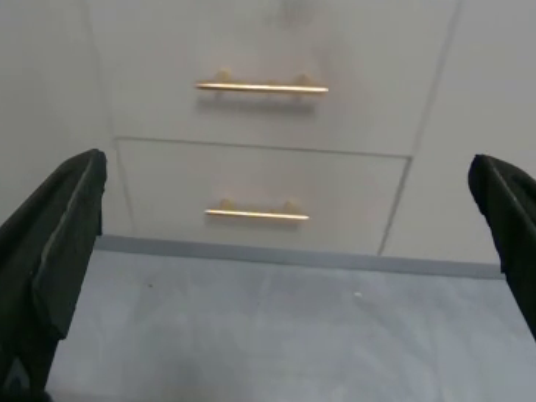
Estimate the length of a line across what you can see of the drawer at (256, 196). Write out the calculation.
True span ≈ 40.5 cm
Opposite edges: (128, 188), (391, 206)
Apparent span = √((391 − 128)² + (206 − 188)²) = 264 px
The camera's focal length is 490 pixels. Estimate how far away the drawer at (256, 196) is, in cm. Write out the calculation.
Depth = focal length × true span ÷ apparent span = 490 × 40.5 ÷ 264 = 75.2 cm
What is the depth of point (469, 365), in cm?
73.7
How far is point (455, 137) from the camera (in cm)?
63.9
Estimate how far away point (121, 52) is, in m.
0.573
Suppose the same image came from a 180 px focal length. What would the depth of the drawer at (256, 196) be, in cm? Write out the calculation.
Depth = focal length × true span ÷ apparent span = 180 × 40.5 ÷ 264 = 27.6 cm
